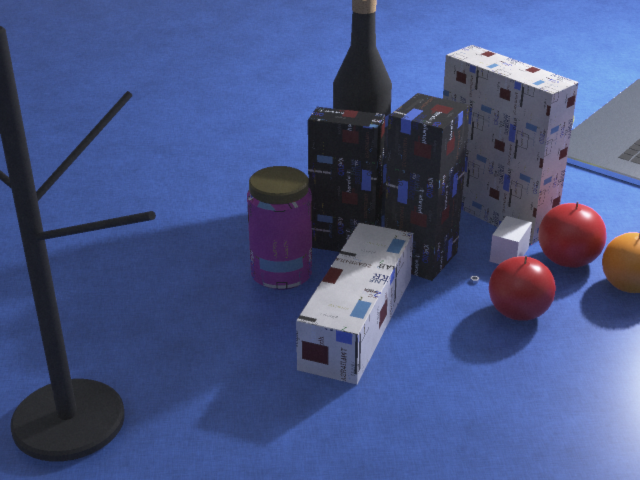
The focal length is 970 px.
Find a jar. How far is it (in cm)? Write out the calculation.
Location: (280, 227)
Endpoints: (279, 166), (279, 289)
Size in pixels = 289 − 166 = 123 px
Actual size ≈ 14.9 cm
Distance from the camera = focal length × actual size / size in pixels = 970 × 14.9 / 123 = 117.5 cm
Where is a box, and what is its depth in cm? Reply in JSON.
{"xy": [354, 303], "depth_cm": 104.6}
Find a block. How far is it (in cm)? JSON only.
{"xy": [510, 239], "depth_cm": 120.6}
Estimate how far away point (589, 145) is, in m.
1.479
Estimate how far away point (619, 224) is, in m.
1.310
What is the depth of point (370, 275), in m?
1.090
